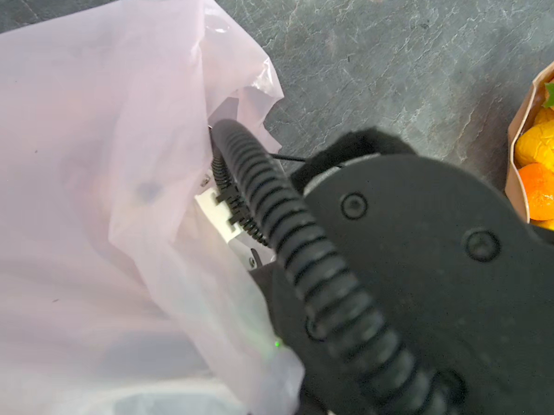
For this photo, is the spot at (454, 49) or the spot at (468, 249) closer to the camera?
The spot at (468, 249).
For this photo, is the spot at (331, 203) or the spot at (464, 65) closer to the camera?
The spot at (331, 203).
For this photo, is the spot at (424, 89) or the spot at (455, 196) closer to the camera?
The spot at (455, 196).
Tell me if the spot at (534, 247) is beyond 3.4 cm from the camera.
Yes.
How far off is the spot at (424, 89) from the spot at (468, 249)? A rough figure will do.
33 cm.
